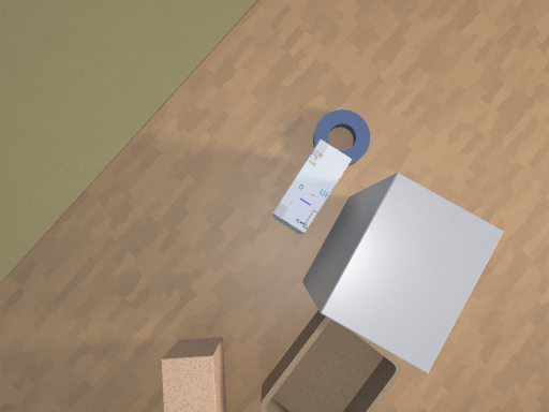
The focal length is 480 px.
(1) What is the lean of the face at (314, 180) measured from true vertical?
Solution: 90°
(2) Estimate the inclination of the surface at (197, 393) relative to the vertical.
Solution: 90°
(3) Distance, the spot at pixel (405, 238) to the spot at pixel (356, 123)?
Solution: 24.6 centimetres
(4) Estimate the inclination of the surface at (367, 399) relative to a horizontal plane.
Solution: 89°
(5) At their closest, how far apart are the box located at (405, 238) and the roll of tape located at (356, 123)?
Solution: 3.6 centimetres
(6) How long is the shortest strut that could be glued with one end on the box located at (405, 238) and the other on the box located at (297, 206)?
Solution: 2.8 centimetres
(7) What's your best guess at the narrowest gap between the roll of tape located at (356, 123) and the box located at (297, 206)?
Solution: 0.8 centimetres
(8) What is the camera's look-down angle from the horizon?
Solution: 87°
